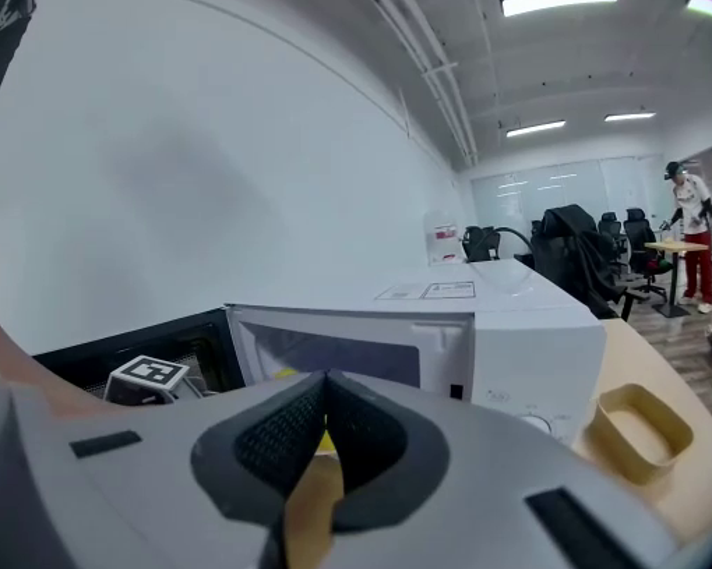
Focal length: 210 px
Find a microwave. Give the pixel, then the depth in centimetres. Answer in JSON.
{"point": [499, 338], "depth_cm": 10.4}

